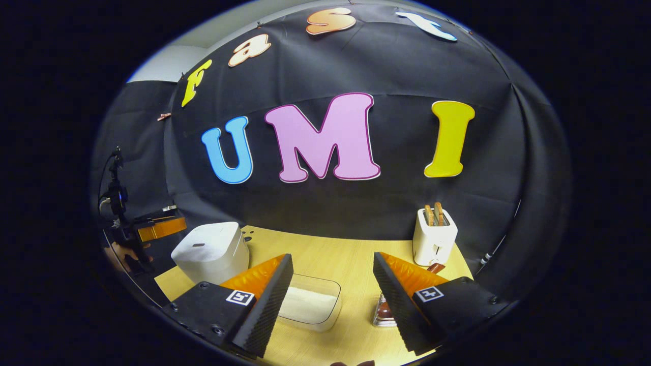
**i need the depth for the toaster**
40 cm

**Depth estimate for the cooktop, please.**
I can't find the cooktop in this picture.

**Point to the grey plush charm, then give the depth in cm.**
I can't find the grey plush charm in this picture.

